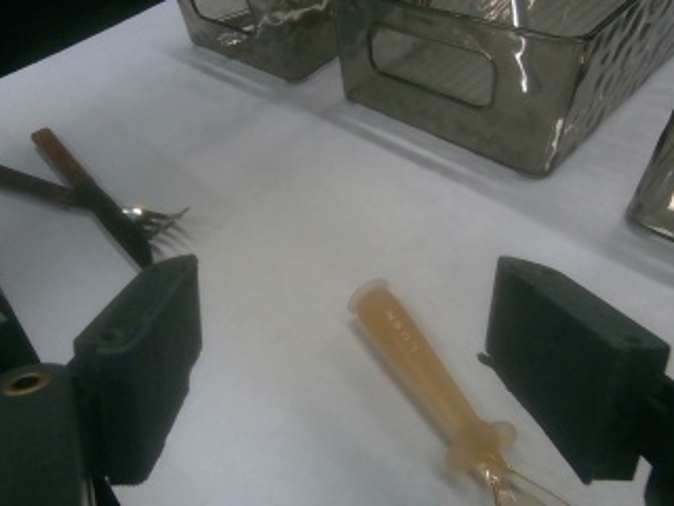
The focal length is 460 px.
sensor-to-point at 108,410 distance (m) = 0.064
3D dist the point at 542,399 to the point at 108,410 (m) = 0.074
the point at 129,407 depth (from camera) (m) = 0.064
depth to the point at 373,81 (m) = 0.291
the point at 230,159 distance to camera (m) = 0.298
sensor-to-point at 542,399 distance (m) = 0.087
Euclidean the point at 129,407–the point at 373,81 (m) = 0.267
